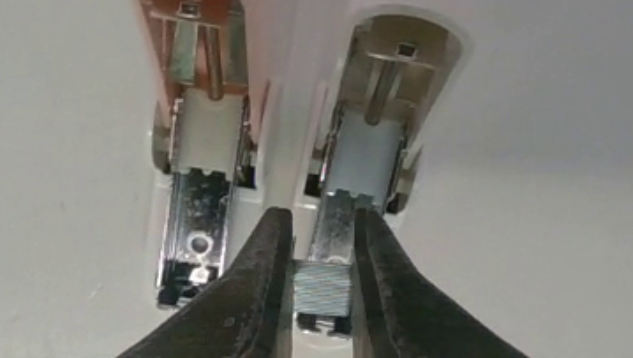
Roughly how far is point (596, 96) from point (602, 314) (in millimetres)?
57

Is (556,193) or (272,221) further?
(556,193)

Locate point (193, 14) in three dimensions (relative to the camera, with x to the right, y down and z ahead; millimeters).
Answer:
(-21, -28, 130)

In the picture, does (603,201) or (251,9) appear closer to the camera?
(251,9)

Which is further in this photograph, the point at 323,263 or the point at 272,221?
the point at 323,263

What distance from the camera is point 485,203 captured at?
192mm

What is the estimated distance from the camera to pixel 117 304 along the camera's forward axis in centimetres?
20.0

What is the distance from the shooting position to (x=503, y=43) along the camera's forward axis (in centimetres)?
18.4

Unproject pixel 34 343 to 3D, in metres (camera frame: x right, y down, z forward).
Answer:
(-0.074, 0.043, 0.203)

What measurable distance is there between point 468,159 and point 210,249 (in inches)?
2.66

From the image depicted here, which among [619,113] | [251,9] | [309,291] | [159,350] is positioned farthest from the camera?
[619,113]

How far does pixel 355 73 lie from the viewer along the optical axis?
13.6 centimetres

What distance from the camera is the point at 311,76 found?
18.8 centimetres

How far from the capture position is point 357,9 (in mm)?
126

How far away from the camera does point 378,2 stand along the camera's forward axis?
124mm

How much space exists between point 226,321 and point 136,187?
11.0 cm

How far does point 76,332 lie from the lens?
202mm

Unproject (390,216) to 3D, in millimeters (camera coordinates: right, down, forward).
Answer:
(19, 9, 193)

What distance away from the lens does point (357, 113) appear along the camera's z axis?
143 mm

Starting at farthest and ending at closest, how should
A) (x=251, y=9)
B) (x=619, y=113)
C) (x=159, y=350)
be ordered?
(x=619, y=113)
(x=251, y=9)
(x=159, y=350)

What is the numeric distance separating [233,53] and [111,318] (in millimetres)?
92

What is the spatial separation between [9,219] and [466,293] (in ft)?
0.390

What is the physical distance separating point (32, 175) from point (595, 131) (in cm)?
14.2
